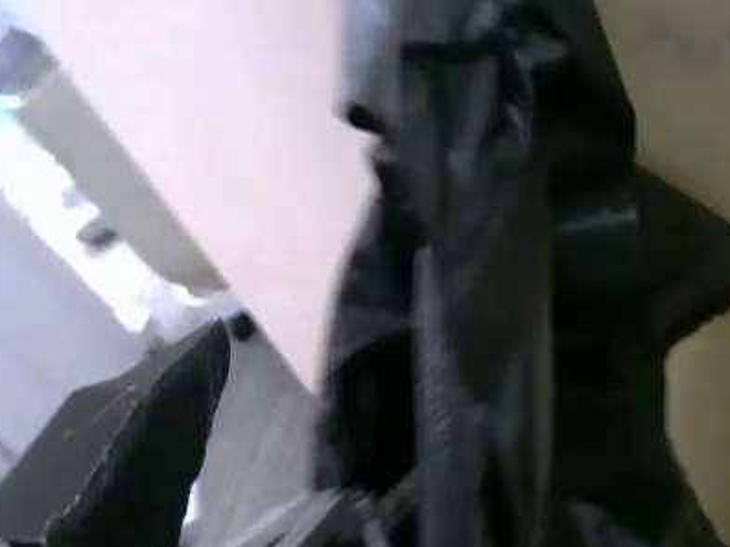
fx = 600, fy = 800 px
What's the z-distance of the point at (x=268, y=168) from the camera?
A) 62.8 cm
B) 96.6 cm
A
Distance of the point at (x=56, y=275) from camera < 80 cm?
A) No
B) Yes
A
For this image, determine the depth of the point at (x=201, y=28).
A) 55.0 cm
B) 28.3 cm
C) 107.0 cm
A
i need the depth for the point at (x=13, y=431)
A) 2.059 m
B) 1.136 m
B
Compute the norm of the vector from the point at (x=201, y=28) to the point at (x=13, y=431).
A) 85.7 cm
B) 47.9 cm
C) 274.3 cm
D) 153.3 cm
A
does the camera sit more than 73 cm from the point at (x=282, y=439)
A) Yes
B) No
A
